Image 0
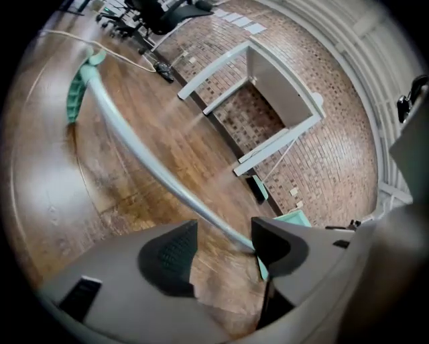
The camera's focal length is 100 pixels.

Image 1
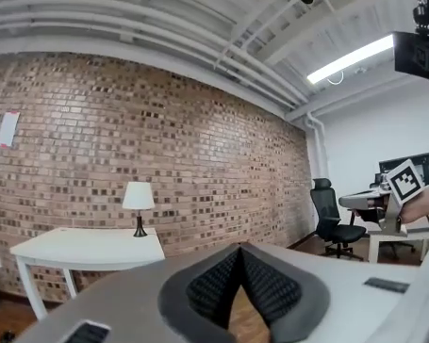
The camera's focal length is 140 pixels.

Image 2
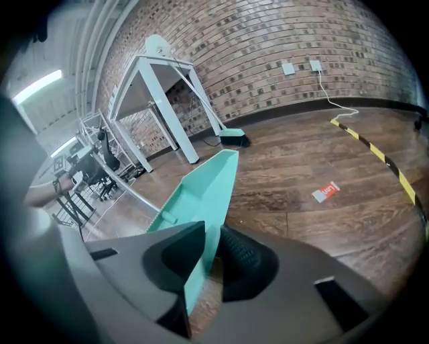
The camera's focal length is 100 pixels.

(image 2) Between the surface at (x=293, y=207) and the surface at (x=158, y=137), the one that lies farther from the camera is the surface at (x=158, y=137).
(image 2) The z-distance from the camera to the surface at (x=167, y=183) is 57.2cm.
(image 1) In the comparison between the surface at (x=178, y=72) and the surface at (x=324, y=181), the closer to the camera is the surface at (x=178, y=72).
